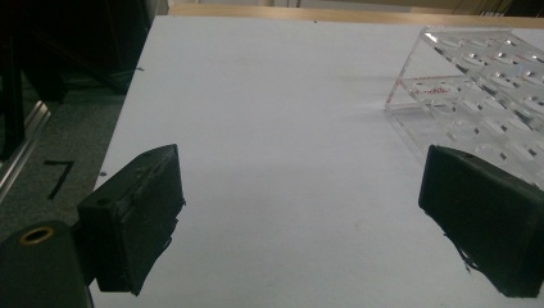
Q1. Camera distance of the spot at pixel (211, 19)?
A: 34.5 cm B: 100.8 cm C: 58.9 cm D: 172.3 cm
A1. A: 34.5 cm

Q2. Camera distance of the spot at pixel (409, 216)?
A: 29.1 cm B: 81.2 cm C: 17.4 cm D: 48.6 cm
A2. C: 17.4 cm

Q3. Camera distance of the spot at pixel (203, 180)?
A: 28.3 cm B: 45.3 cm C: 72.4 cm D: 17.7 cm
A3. D: 17.7 cm

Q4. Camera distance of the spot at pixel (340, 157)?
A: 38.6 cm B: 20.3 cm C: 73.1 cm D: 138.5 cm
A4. B: 20.3 cm

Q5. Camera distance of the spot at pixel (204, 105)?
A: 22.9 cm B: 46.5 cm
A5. A: 22.9 cm

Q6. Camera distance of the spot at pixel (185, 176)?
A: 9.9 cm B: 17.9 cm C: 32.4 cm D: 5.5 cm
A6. B: 17.9 cm

